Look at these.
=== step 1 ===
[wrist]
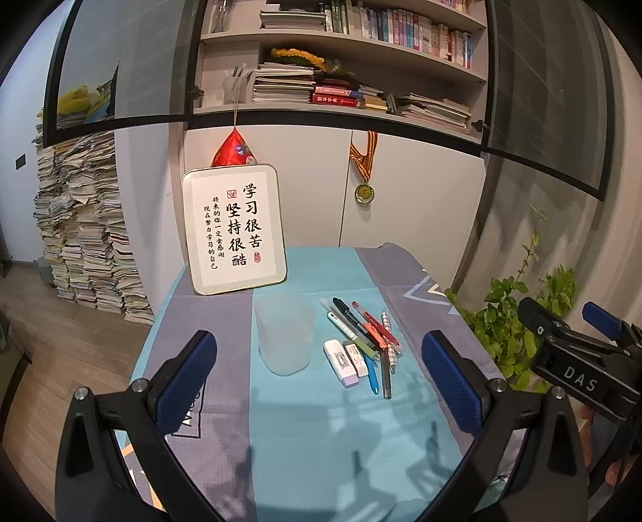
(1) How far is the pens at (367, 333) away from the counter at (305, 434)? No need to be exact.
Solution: Around 0.19 meters.
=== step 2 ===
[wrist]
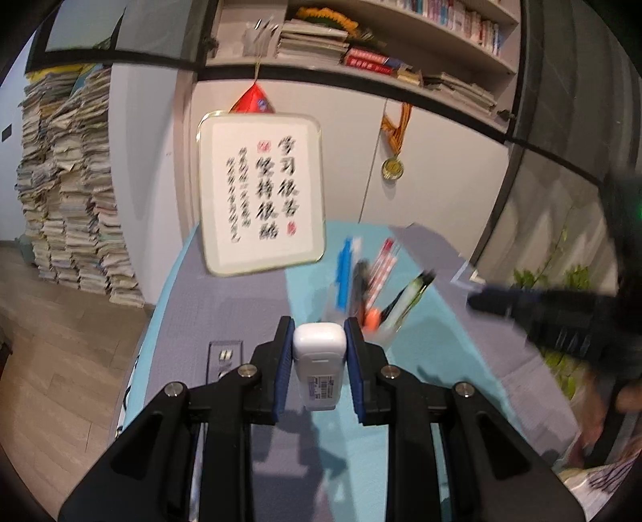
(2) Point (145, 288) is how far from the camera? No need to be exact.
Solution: About 0.74 meters.
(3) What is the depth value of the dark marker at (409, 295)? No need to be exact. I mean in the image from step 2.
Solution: Somewhere near 0.18 meters.
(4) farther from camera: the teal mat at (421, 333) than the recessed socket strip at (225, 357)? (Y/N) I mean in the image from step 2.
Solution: Y
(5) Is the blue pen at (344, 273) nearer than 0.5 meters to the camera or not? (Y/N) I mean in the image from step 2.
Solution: Y
